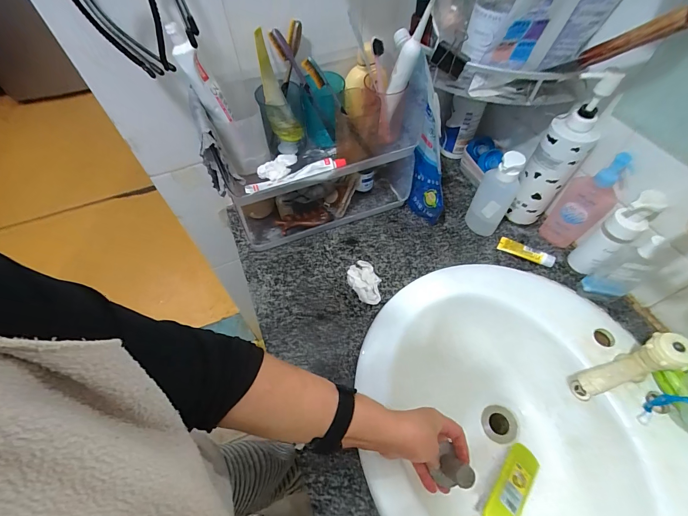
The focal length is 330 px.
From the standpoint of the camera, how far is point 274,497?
851 millimetres

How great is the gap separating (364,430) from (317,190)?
44.1cm

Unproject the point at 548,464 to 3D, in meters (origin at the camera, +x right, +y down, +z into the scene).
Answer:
(0.322, 0.326, 0.512)

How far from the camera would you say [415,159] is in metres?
0.598

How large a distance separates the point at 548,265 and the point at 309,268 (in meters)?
0.426

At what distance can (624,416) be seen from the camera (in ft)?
1.447

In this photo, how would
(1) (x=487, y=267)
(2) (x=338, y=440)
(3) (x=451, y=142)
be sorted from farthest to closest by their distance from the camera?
(3) (x=451, y=142), (1) (x=487, y=267), (2) (x=338, y=440)

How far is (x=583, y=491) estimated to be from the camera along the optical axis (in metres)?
0.467

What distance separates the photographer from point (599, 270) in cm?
52.6

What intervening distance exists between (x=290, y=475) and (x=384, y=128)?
3.125 ft

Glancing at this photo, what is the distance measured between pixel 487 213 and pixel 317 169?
31.0 cm

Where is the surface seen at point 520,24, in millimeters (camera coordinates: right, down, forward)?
(232, -307, 428)

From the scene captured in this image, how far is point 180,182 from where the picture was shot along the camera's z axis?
59.7cm

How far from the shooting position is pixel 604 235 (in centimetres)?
51.1

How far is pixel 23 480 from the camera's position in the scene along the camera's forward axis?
0.462ft

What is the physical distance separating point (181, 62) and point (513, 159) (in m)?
0.479

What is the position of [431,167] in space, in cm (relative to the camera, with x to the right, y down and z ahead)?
(16.4, -16.9, 61.0)

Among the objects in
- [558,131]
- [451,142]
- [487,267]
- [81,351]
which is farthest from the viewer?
[451,142]

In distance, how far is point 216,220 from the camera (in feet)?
2.238

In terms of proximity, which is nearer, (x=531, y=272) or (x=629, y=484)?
(x=629, y=484)

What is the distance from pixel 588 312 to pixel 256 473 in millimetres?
684

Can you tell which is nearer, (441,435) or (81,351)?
(81,351)

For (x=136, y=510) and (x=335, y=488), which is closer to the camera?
(x=136, y=510)
